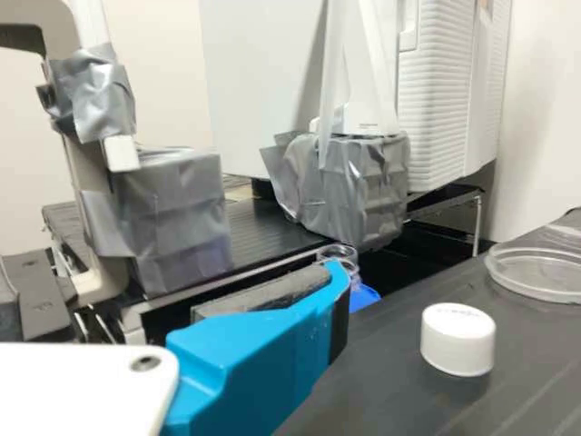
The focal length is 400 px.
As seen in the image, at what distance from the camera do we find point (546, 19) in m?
0.610

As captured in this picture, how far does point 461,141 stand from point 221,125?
14.83 inches

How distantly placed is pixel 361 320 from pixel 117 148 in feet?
0.708

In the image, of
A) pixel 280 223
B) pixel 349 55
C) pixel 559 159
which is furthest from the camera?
pixel 559 159

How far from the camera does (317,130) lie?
50.4 centimetres

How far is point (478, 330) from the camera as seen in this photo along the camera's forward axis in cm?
22.6

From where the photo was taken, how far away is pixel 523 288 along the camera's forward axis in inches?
12.33

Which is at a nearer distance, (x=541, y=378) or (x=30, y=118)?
(x=541, y=378)

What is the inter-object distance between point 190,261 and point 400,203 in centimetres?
25.2

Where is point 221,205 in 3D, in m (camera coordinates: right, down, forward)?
(-0.063, -0.011, 0.359)

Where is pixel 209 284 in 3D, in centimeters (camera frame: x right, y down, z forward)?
(-7.7, 6.3, 37.6)

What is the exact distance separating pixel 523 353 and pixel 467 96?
1.241ft

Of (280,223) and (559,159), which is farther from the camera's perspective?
(559,159)

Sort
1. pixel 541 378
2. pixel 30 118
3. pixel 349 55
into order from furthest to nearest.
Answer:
pixel 30 118 > pixel 349 55 > pixel 541 378

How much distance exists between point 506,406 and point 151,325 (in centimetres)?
28.0

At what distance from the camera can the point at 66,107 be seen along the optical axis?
287mm

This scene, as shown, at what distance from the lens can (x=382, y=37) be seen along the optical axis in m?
0.446

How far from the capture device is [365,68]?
1.413 ft

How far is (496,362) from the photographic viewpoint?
0.238m

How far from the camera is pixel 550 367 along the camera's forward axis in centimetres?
23.0

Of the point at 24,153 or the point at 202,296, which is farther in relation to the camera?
the point at 24,153

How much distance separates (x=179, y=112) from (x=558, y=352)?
3.165 feet

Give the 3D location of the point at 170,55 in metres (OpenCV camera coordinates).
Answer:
(-0.294, -0.397, 0.976)
